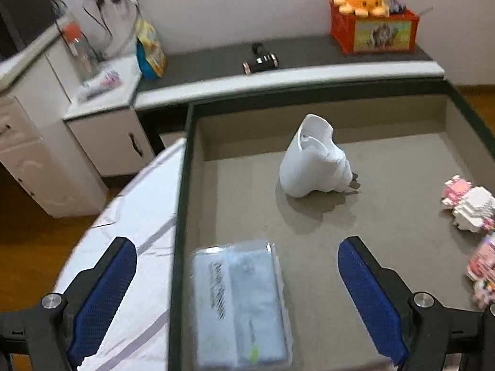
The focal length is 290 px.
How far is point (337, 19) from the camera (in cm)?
103.5
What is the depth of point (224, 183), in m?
0.274
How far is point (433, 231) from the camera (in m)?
0.201
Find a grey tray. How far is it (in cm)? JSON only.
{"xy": [384, 228], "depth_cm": 21.4}
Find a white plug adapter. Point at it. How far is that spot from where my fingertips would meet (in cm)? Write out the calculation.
Where the fingertips would meet: at (233, 237), depth ≈ 13.1 cm
White plug adapter: at (315, 162), depth ≈ 21.6 cm
Forward = object depth - fingertip depth = 21.6 - 13.1 = 8.5 cm
Right of the fingertips ≈ 6.2 cm
Down from the fingertips ≈ -3.4 cm
Total distance = √(forward² + right² + down²) = √(8.5² + 6.2² + (-3.4)²) = 11.1 cm
